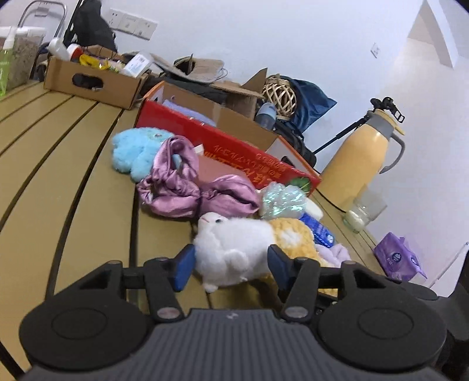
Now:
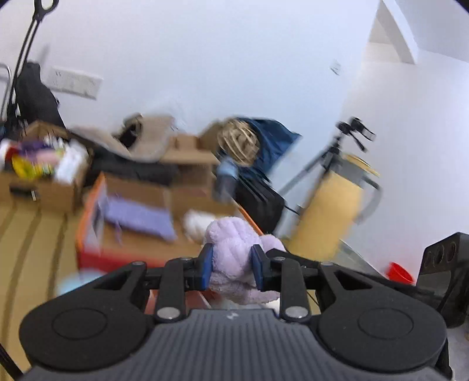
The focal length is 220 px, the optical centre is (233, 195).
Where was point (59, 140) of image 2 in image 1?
[117, 61]
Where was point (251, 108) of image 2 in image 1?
[292, 69]
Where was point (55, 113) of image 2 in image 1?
[112, 44]
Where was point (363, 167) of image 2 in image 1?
[391, 122]
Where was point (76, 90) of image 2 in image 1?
[131, 31]
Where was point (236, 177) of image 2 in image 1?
[275, 120]
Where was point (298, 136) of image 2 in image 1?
[334, 103]
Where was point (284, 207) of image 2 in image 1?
[314, 162]
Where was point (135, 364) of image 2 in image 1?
on the gripper
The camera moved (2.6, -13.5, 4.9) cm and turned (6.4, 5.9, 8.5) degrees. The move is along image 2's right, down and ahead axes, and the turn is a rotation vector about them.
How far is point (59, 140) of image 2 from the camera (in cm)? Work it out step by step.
Same point in image 1: (117, 61)
Lens distortion: too large to triangulate
Depth ≈ 44.5 cm
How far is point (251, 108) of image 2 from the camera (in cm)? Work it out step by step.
Same point in image 1: (292, 69)
Lens distortion: too large to triangulate
Depth ≈ 103.2 cm
